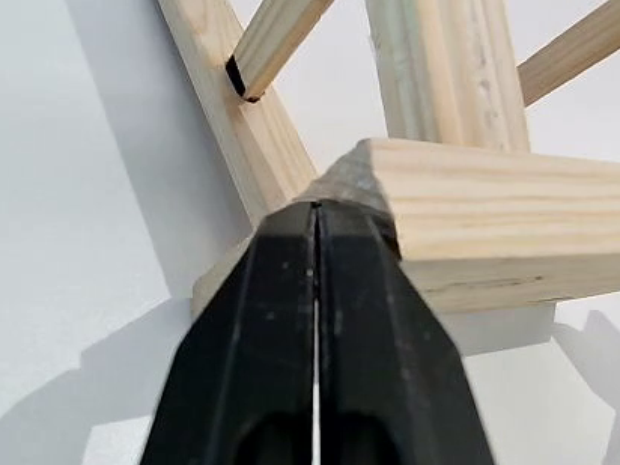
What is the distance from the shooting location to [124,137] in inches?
8.79

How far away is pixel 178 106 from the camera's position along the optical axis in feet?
0.81

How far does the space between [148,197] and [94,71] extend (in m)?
0.08

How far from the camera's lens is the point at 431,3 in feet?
0.36

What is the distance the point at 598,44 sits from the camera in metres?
0.20

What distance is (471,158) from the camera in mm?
99

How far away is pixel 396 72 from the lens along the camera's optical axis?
0.11m

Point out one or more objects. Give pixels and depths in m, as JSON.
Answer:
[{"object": "crossbar", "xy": [294, 0], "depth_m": 0.162}]

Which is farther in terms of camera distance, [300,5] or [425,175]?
[300,5]

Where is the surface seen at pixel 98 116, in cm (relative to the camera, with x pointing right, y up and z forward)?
(-10.3, 5.7, 22.3)

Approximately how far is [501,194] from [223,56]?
168 millimetres

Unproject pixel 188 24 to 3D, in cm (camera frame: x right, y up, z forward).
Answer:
(-6.1, 10.5, 22.5)

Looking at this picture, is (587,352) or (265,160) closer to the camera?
(265,160)

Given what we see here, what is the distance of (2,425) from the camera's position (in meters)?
0.16

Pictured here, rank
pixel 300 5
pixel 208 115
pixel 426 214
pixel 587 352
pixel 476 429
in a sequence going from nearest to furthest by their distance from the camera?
pixel 476 429, pixel 426 214, pixel 300 5, pixel 208 115, pixel 587 352

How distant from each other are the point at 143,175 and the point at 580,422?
0.905ft

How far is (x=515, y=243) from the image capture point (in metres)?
0.09

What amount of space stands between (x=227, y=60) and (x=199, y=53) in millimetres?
15
